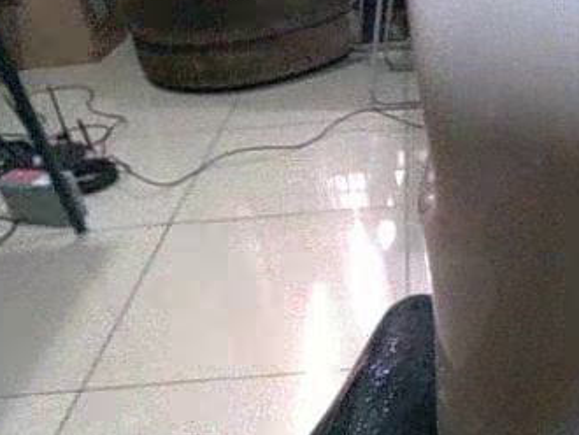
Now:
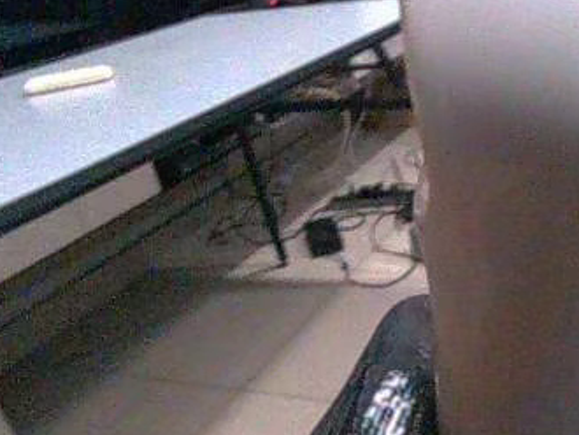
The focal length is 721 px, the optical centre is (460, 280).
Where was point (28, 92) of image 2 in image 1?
out of view
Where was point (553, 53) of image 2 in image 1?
moved
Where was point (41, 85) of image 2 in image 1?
out of view
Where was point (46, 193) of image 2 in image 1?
out of view
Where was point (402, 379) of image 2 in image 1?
on the gripper
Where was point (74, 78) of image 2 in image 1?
out of view
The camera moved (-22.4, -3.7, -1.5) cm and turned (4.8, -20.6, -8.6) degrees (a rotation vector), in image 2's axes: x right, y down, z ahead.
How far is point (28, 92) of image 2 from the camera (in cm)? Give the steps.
Match in image 1: out of view, so can't triangulate
Depth ≈ 103.9 cm
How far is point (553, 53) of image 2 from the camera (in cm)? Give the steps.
Match in image 1: it moved, so can't triangulate
Depth ≈ 5.5 cm
